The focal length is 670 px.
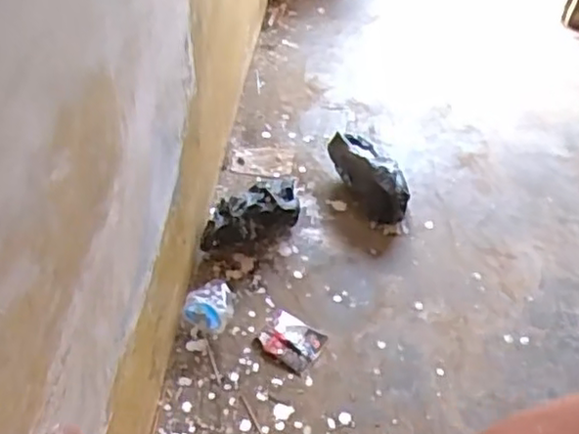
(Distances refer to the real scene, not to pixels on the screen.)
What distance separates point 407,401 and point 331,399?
0.378 ft

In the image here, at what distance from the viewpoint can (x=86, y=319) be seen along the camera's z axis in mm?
585

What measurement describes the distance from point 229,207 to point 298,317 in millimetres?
209

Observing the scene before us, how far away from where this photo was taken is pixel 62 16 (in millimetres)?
454

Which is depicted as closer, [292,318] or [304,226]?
[292,318]

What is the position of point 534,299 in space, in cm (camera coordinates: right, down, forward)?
(41.5, 14.0, 116.8)

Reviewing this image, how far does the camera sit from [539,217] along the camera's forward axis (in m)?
1.30

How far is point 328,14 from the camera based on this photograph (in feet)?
5.90

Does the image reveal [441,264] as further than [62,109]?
Yes

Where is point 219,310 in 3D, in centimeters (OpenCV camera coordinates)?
(-10.8, 14.4, 103.6)

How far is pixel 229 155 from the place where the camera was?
52.75 inches

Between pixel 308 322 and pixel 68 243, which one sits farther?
pixel 308 322

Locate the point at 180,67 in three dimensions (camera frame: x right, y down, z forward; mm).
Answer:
(-139, -189, 850)

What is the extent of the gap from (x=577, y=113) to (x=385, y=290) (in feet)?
2.44

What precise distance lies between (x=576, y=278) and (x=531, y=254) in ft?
0.27

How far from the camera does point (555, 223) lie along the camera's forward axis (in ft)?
4.22

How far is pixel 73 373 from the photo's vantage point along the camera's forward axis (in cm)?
56.9

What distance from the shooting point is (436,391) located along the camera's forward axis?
1.03 m

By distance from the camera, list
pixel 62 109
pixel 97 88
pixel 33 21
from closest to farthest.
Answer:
pixel 33 21
pixel 62 109
pixel 97 88

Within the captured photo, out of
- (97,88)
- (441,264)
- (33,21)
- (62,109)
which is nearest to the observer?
(33,21)

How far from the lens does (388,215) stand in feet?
4.08

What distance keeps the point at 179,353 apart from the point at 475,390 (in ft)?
1.50

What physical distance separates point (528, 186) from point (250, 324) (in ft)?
2.13
